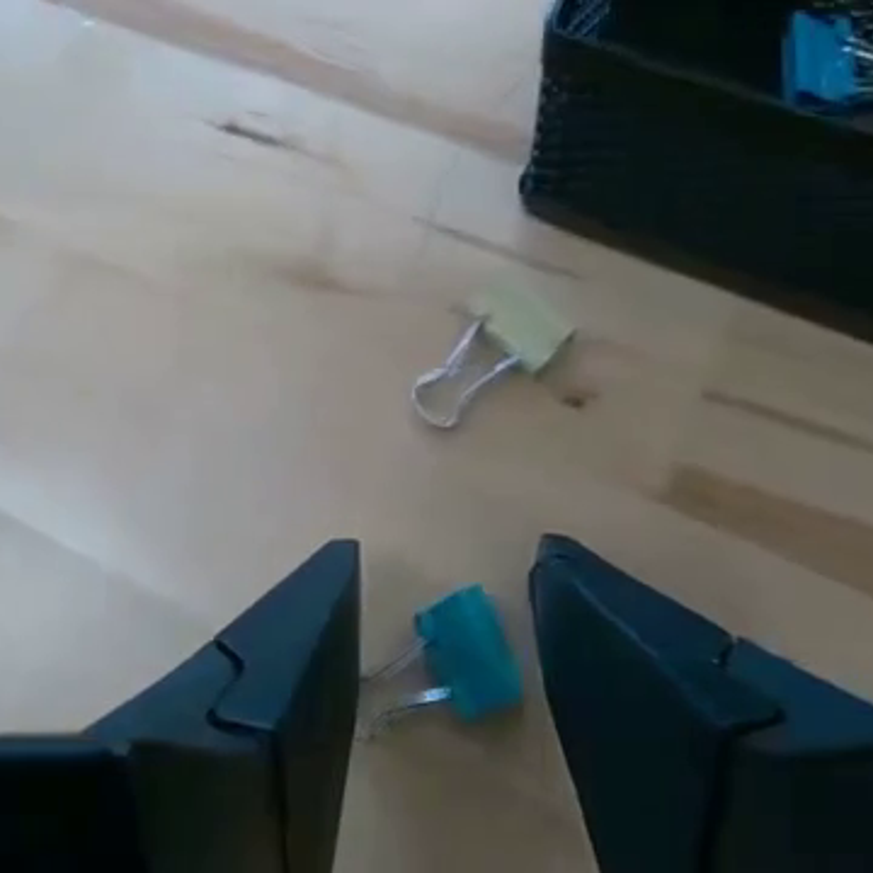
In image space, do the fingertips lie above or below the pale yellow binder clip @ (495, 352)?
below

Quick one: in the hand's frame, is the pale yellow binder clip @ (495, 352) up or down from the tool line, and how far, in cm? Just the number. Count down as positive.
-2.6

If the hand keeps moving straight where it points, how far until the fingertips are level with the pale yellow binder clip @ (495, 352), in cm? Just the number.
2.0

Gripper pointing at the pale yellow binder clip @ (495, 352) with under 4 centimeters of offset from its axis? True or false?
true

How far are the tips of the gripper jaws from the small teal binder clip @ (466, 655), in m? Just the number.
0.011

